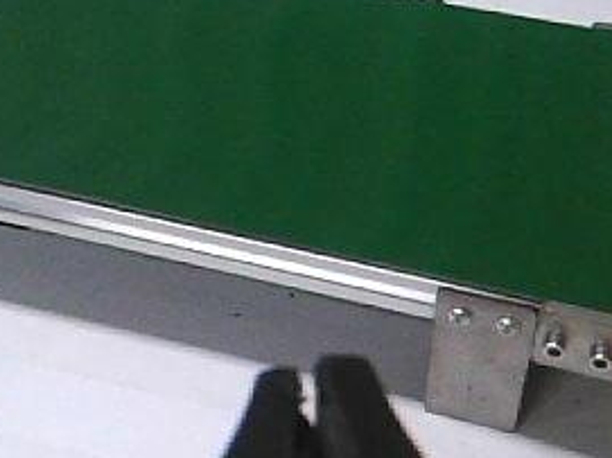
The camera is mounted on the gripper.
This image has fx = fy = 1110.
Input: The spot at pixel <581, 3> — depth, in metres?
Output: 0.582m
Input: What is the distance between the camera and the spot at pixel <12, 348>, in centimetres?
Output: 43.3cm
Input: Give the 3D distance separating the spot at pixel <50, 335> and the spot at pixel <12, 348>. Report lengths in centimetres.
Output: 1.5cm
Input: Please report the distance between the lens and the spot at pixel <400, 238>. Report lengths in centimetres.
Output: 37.6cm
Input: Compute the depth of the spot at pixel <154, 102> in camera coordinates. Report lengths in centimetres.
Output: 42.2cm
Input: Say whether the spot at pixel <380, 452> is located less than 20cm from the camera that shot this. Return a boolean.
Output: True
